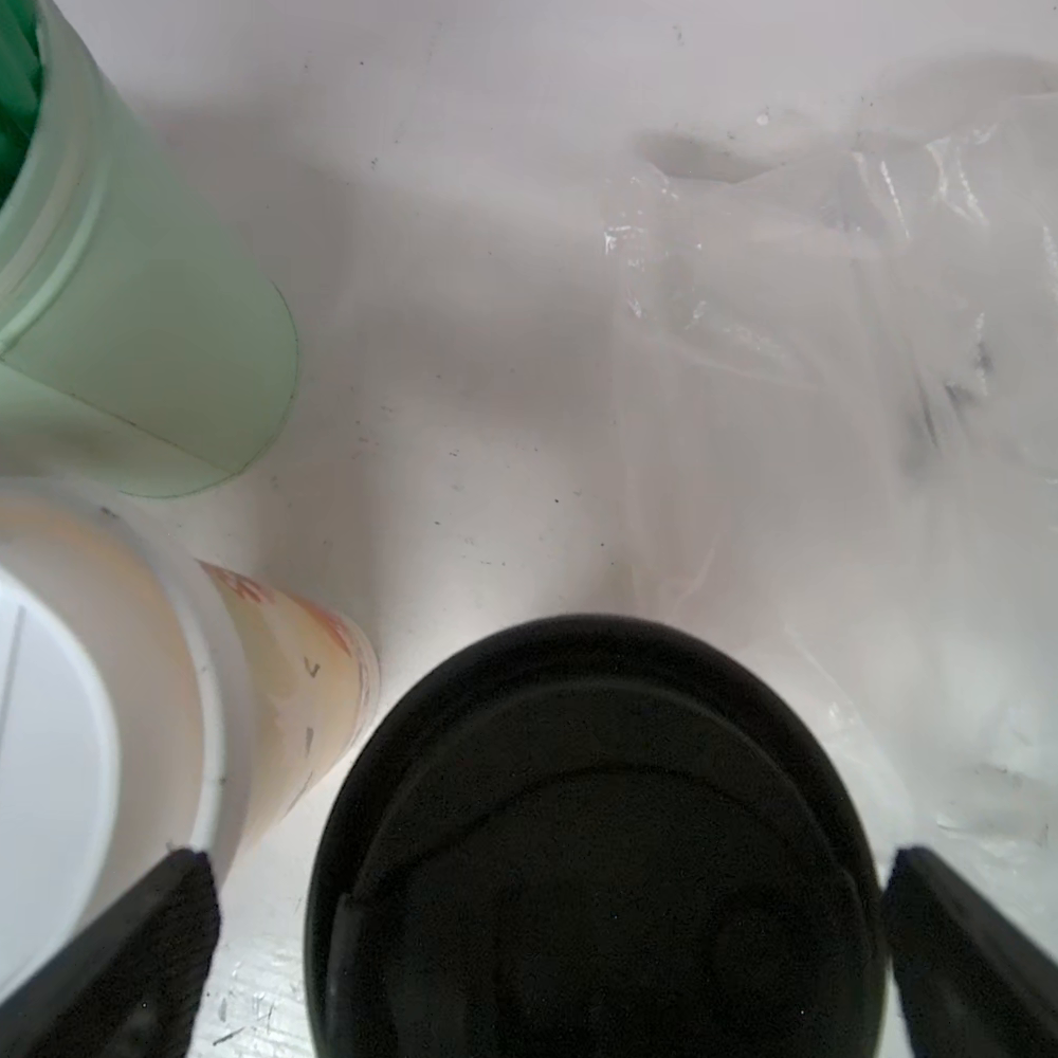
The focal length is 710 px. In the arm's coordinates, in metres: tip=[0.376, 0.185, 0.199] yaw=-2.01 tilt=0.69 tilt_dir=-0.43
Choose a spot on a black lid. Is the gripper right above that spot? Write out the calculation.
Black lid: at (596, 940)
Spot straight below the gripper: (556, 878)
Offset right in the picture ≈ 0.006 m
Offset up in the picture ≈ -0.007 m
Picture right, in the arm's axes = (cos(yaw), sin(yaw)) = (cos(-2.01), sin(-2.01)) = (-0.425, -0.905)
Picture up, in the arm's axes = (-sin(yaw), cos(yaw)) = (0.905, -0.425)
Move = offset right × picture right + offset up × picture up = 0.006 × (-0.425, -0.905) + (-0.007) × (0.905, -0.425) = (-0.009, -0.002) m
Target = tip + move = (0.376, 0.185) + (-0.009, -0.002) = (0.367, 0.183) m
Distance to move = √((-0.009)² + (-0.002)²) = 0.009 m
Lined up (within 0.02 m)? 0.009 < 0.02, so yes
